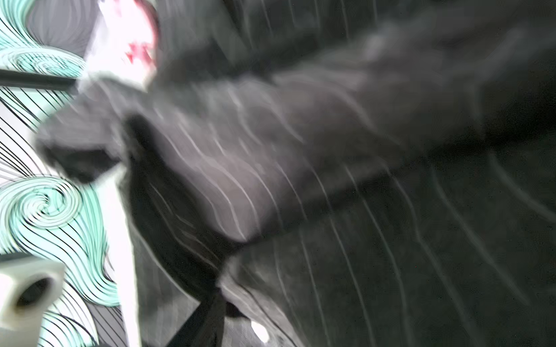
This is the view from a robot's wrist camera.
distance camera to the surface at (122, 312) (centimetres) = 63.1
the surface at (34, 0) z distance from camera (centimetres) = 35.1
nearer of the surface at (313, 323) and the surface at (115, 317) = surface at (313, 323)
